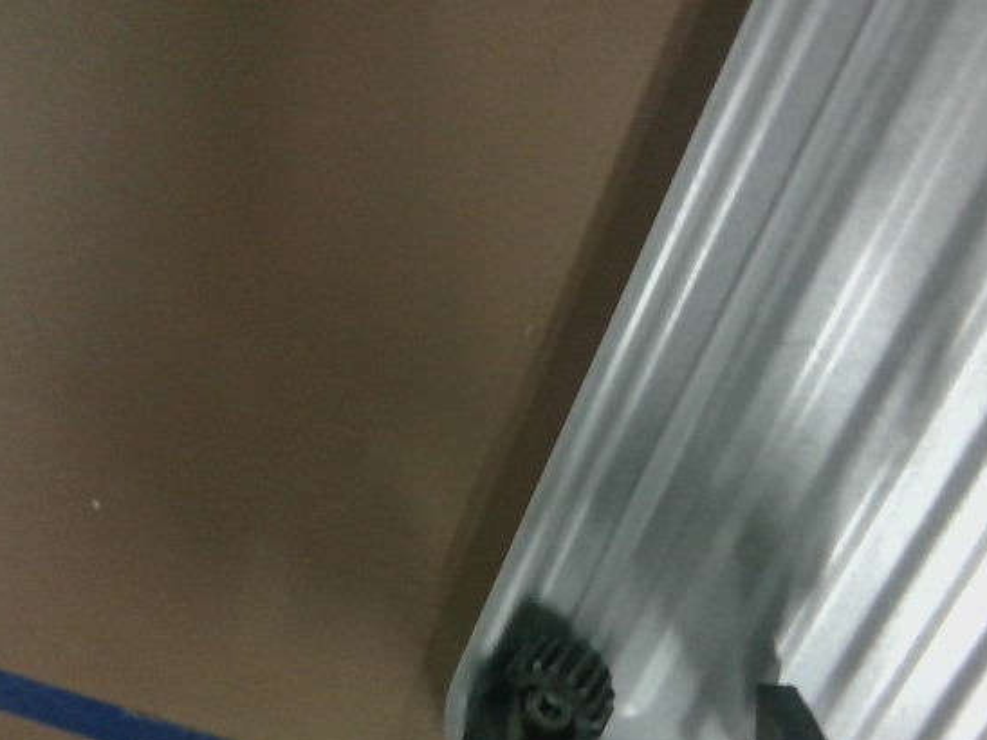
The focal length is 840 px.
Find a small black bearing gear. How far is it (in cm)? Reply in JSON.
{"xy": [562, 677], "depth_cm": 14.8}
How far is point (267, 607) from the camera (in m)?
0.164
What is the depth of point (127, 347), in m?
0.152
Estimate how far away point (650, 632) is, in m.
0.157
